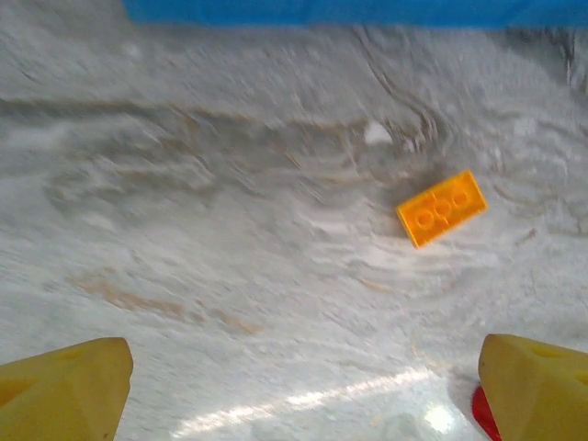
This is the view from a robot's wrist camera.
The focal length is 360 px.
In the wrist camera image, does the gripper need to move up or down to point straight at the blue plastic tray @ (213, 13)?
up
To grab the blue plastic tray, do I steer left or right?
left
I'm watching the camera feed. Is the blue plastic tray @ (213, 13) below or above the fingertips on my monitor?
above
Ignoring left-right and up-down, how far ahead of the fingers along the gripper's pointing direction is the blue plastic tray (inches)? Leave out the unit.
7.3
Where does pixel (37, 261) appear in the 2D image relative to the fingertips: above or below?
above
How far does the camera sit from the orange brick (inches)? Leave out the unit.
9.8
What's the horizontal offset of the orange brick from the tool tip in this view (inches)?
3.5 to the right
